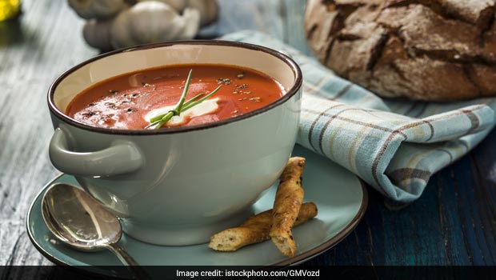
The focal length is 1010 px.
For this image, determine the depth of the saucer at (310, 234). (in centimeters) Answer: 53.8 cm.
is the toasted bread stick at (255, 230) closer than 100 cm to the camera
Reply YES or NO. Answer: YES.
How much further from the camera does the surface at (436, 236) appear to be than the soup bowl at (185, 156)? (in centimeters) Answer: 7.9 cm.
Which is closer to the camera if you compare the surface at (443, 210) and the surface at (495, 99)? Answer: The surface at (443, 210).
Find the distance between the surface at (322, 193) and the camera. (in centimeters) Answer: 58.3 cm.
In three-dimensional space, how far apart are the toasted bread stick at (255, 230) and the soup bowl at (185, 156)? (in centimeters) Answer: 6.3 cm.
